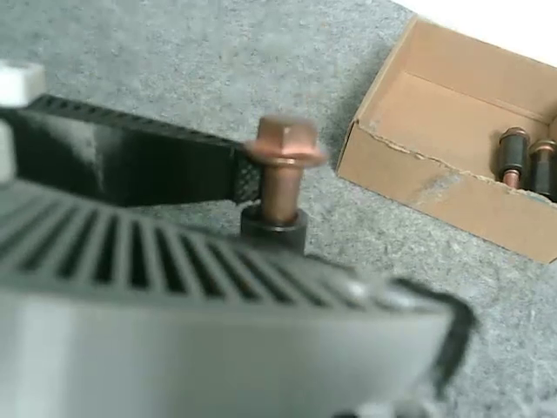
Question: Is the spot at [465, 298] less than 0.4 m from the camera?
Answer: yes

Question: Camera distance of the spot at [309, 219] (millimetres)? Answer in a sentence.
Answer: The distance from the camera to the spot at [309, 219] is 251 mm.

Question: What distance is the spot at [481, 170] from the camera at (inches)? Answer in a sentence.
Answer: The estimated depth of the spot at [481, 170] from the camera is 11.6 in.

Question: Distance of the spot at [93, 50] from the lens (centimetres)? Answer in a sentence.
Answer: Along the camera's viewing axis, the spot at [93, 50] is 32.4 cm out.

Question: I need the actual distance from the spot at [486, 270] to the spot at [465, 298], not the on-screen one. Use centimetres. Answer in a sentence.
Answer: The direct distance between the spot at [486, 270] and the spot at [465, 298] works out to 2.7 cm.

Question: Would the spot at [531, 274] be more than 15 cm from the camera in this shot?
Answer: yes

